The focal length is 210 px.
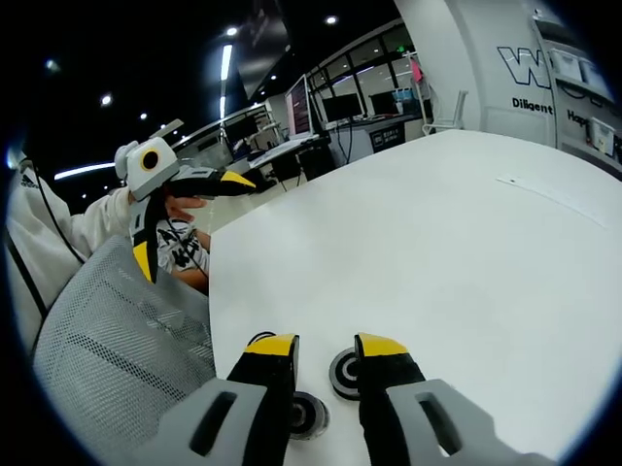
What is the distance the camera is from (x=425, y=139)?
0.714 metres

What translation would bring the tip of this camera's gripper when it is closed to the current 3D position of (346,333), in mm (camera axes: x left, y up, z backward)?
(-21, -27, -54)

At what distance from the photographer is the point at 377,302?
19.7 centimetres

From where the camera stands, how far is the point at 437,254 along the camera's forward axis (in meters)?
0.218

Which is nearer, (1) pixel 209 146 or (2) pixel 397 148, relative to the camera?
(2) pixel 397 148

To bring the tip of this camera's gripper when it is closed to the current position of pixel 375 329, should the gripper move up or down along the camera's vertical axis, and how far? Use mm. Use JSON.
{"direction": "down", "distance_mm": 21}

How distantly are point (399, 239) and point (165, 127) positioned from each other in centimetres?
559.2

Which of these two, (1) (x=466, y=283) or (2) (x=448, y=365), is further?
(1) (x=466, y=283)

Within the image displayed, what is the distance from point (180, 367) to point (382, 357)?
9.23 inches

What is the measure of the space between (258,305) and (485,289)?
265 millimetres

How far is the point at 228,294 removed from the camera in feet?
0.927

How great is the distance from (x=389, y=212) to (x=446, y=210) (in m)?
0.098

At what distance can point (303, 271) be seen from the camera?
27.6cm

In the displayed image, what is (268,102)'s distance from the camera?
14.622 feet

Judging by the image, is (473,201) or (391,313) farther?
(473,201)

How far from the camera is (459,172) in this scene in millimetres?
377

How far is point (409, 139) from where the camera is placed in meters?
2.019

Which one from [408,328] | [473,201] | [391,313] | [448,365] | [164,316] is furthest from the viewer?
[473,201]

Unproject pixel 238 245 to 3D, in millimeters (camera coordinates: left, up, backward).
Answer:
(170, -12, -408)

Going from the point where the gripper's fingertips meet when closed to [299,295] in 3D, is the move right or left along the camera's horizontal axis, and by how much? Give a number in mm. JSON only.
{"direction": "left", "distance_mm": 28}

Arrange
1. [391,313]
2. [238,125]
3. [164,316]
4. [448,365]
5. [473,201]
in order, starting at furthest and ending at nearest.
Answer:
1. [238,125]
2. [473,201]
3. [164,316]
4. [391,313]
5. [448,365]

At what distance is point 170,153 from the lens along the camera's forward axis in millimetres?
202

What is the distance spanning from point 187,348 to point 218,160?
5.479 m

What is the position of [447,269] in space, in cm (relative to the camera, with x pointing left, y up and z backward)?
(-14.1, -3.3, -19.5)

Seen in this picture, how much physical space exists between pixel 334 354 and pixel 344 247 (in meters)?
0.158

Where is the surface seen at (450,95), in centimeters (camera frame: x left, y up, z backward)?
(-137.9, 152.0, -144.9)

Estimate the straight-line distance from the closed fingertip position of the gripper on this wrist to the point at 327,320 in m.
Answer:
0.076
